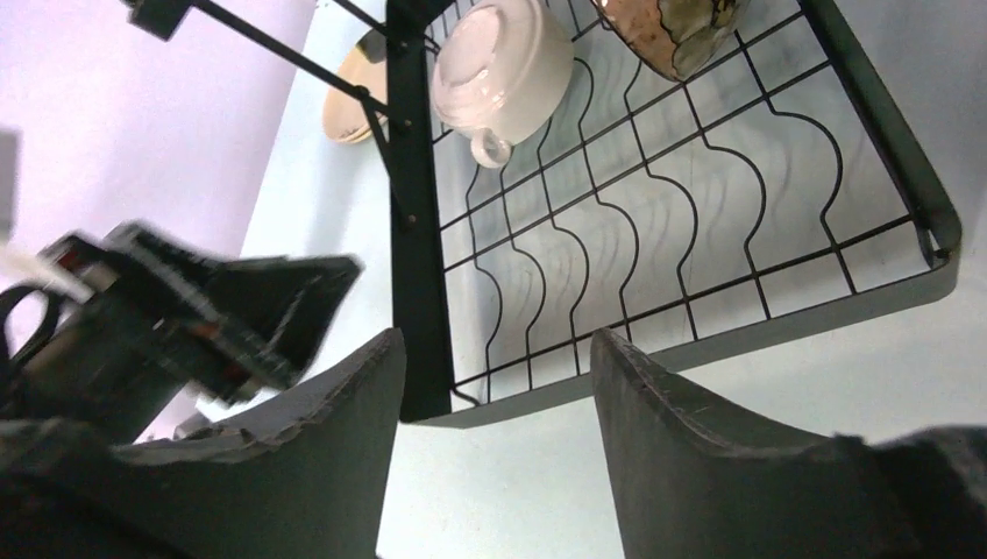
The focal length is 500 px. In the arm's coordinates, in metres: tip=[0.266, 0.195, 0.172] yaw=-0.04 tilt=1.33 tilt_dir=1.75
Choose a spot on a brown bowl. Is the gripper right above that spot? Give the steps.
Brown bowl: pixel (673, 32)
Spot straight below the gripper: (687, 391)
Offset right in the image ≈ 0.041 m, ignoring height (the point only appears left of the landing spot because of the viewpoint)
Offset up in the image ≈ 0.159 m
Image right, in the arm's axes = (cos(yaw), sin(yaw)) = (cos(-0.04), sin(-0.04)) = (0.999, -0.040)
Image up, in the arm's axes = (-sin(yaw), cos(yaw)) = (0.040, 0.999)
Move = offset right * image right + offset up * image up = 0.041 * (0.999, -0.040) + 0.159 * (0.040, 0.999) = (0.047, 0.157) m
Goal = tip + move = (0.266, 0.195) + (0.047, 0.157) = (0.313, 0.352) m
Length of the move = sqrt(0.047^2 + 0.157^2) = 0.164 m
Lined up (within 0.02 m)? 0.164 >= 0.02, so no
